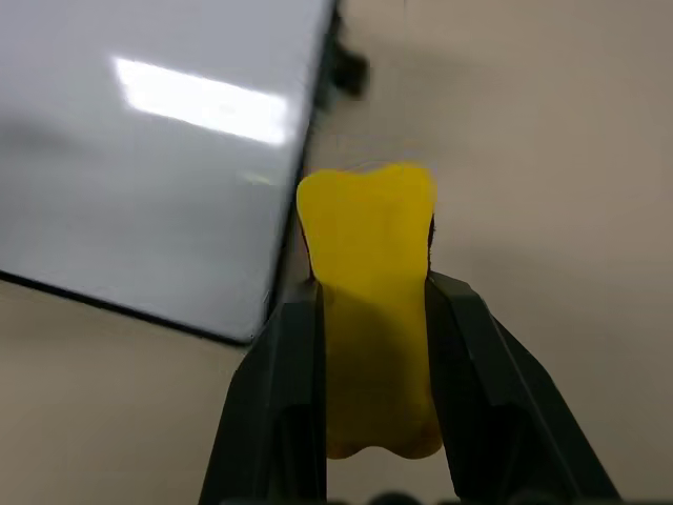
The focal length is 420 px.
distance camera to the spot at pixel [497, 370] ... 7 centimeters
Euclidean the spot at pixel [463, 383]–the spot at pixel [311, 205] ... 5 centimeters
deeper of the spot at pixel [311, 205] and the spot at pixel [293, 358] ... The spot at pixel [311, 205]
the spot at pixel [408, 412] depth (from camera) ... 9 centimeters
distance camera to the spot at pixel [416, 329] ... 9 centimeters
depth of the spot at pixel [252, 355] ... 7 centimeters
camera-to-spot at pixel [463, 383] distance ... 7 centimeters
